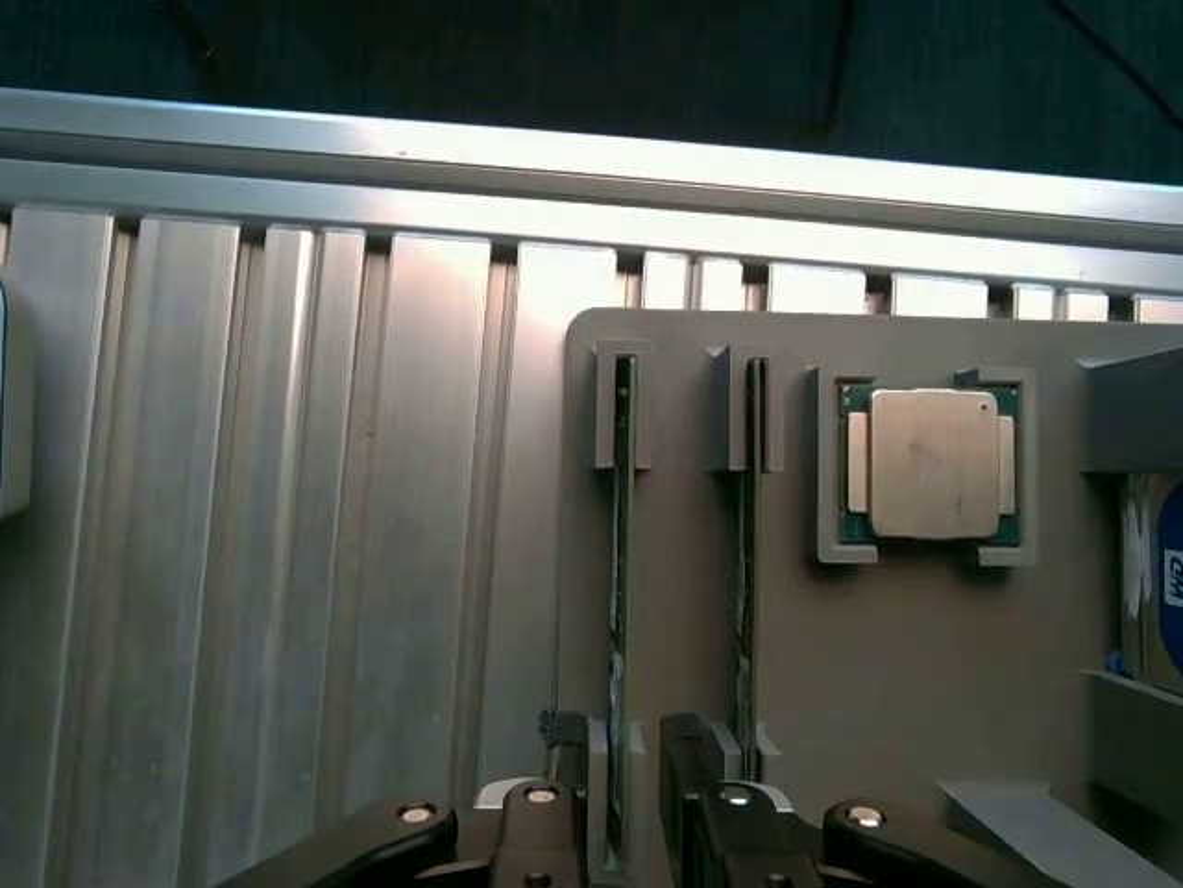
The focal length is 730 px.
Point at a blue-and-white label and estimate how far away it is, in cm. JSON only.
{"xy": [1169, 572], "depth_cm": 19.8}
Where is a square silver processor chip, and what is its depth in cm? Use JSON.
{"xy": [934, 485], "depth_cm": 20.7}
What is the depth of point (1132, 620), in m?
0.21
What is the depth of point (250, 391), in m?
0.23
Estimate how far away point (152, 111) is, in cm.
22.9
